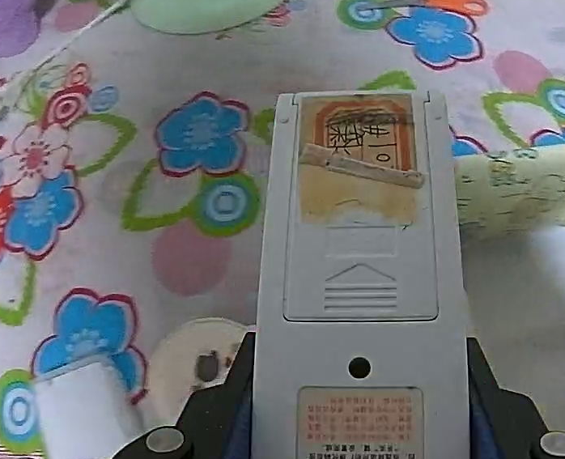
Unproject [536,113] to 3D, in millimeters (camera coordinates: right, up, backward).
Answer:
(204, 95, -358)

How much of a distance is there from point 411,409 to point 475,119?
320 mm

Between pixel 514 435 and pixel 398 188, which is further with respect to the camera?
pixel 398 188

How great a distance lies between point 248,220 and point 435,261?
24.2 cm

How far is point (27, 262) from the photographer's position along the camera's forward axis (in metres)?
0.340

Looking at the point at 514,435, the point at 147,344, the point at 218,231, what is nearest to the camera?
the point at 514,435

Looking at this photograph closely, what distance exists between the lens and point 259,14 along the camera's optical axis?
435 millimetres

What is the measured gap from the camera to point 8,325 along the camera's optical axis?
318 mm

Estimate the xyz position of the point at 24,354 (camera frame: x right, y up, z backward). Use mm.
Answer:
(-182, -86, -307)

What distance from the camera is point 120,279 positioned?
328mm

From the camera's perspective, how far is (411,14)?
16.65 inches

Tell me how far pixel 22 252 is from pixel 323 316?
321mm

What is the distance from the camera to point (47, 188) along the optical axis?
0.370 meters

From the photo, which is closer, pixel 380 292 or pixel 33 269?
pixel 380 292

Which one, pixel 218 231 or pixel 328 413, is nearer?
pixel 328 413

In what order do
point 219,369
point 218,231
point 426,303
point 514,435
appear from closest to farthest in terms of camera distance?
1. point 514,435
2. point 426,303
3. point 219,369
4. point 218,231

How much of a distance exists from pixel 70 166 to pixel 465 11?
381 millimetres

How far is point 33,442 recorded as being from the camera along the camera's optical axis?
0.280 meters

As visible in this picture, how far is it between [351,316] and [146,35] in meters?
0.423

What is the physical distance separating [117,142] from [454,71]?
0.929ft

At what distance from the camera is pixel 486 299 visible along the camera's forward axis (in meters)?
0.286

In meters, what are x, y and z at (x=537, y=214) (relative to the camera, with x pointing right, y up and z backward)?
(0.150, 0.009, -0.267)

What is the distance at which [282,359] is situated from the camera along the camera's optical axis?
3.93 inches
